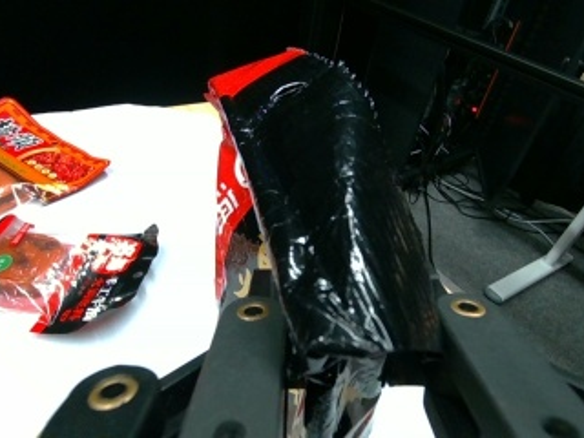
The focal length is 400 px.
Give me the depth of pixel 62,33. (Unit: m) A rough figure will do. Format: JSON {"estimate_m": 1.08}
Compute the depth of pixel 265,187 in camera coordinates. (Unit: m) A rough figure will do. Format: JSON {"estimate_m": 0.08}
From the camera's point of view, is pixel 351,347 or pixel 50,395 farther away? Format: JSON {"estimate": "pixel 50,395"}
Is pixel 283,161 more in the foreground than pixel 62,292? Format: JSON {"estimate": true}
